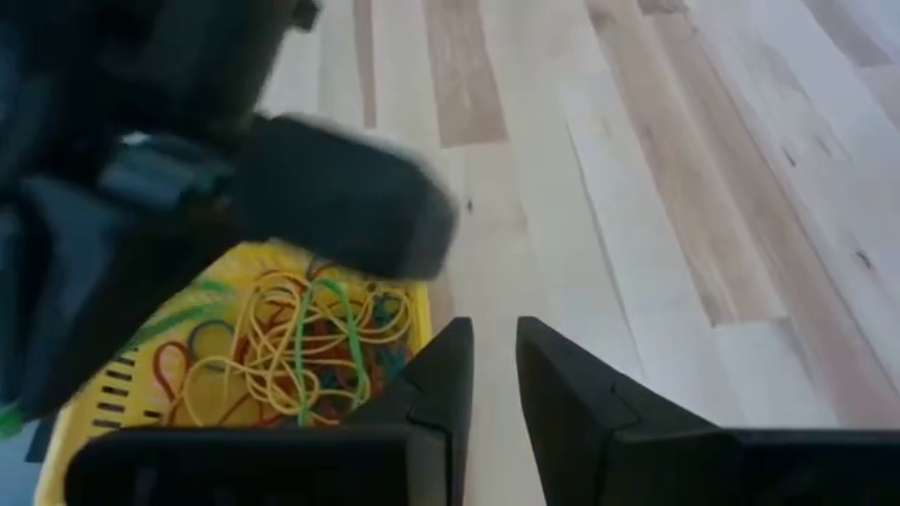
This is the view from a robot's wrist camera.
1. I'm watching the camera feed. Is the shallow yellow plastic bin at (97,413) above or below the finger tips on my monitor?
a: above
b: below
b
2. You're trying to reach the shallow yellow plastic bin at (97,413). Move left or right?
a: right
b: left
b
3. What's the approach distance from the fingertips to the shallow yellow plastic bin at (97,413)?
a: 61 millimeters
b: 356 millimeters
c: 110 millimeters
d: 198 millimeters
a
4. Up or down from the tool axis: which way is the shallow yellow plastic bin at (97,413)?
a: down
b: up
a
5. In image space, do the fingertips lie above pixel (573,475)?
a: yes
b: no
a
